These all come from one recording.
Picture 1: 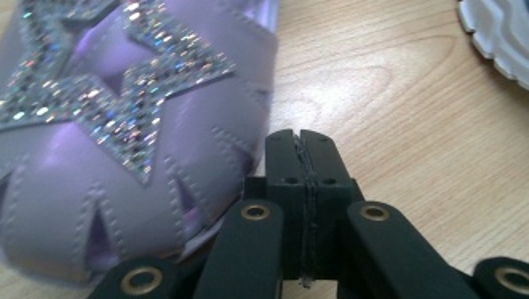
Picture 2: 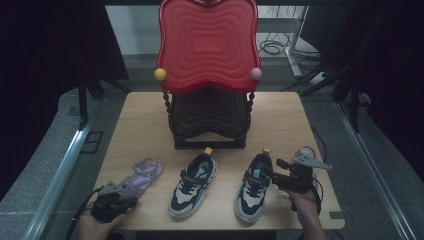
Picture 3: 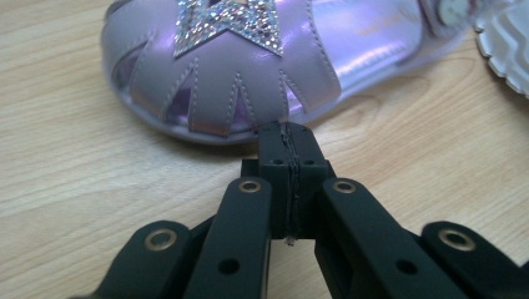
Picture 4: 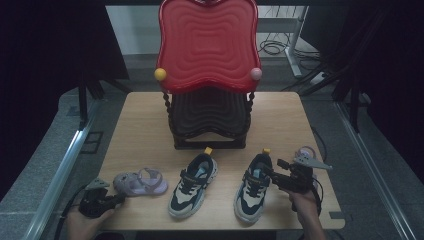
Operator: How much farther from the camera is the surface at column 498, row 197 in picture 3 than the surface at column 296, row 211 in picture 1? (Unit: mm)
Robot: 58 mm
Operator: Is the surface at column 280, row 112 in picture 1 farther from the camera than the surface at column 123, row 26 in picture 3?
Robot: Yes
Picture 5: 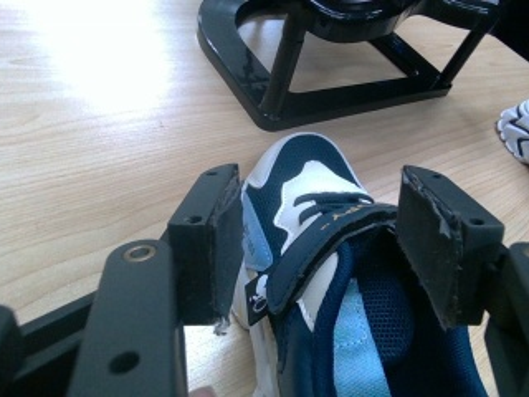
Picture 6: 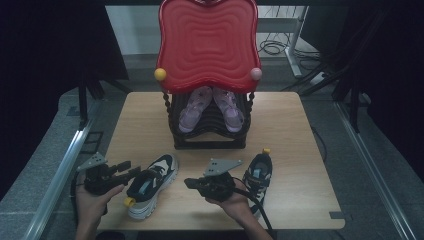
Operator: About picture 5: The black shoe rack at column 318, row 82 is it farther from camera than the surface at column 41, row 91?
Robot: Yes
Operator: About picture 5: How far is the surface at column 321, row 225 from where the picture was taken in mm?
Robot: 132 mm
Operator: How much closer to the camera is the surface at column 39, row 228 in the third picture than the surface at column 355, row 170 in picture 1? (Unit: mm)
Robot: 29 mm
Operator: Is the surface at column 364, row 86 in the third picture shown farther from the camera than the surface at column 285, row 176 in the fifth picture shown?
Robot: No
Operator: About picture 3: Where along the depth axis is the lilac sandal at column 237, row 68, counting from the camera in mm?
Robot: 95 mm
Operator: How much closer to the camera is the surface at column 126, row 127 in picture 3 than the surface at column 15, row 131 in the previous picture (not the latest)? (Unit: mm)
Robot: 128 mm
